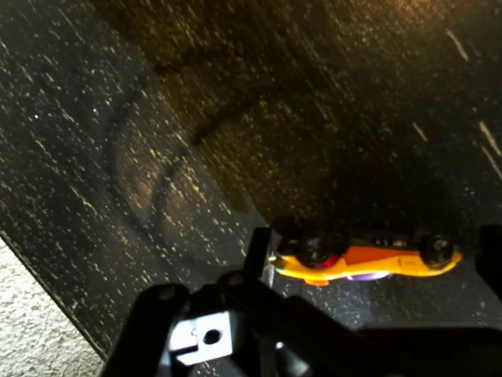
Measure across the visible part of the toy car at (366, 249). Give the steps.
True size ≈ 1.8 cm
Endpoints: (366, 232), (366, 280)
Size in the image = 280 - 232 = 48 px
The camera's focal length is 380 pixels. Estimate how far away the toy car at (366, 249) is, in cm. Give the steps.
Depth = focal length × true size / size in the image = 380 × 1.8 / 48 = 14.2 cm
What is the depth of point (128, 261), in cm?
16.8
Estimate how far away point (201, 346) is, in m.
0.114
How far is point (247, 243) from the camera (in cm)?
16.7
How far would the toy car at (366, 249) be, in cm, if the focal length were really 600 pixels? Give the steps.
Depth = focal length × true size / size in the image = 600 × 1.8 / 48 = 22.5 cm
